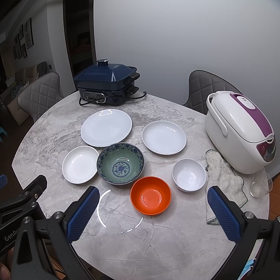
What's the depth to the cloth near x=224, y=181 in cm? Digits only.
37.1
What's the depth to the spot at pixel x=139, y=222 in cm? Digits only.
32.7
What's the depth to the spot at pixel x=210, y=51 in cm? Digits only.
66.0
What's the depth to the spot at pixel x=115, y=163 in cm? Digits only.
44.4
What's the depth to the spot at pixel x=254, y=97 in cm? Digits only.
64.9
